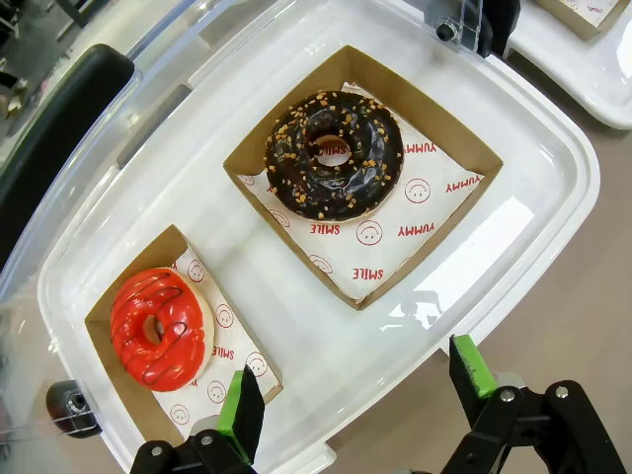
What's the z-distance of the point at (149,91) from the camera? [cm]
28.7 centimetres
Of the point at (90,200) and the point at (130,331), which has the smaller depth?
The point at (130,331)
From the camera, how far is the point at (176,142)? [cm]
29.4 centimetres
In this photo, does the point at (487,401) lie less than 16 centimetres from the point the shot was taken from?
Yes
Quick one: depth of the point at (83,162)? [cm]
28.8 centimetres
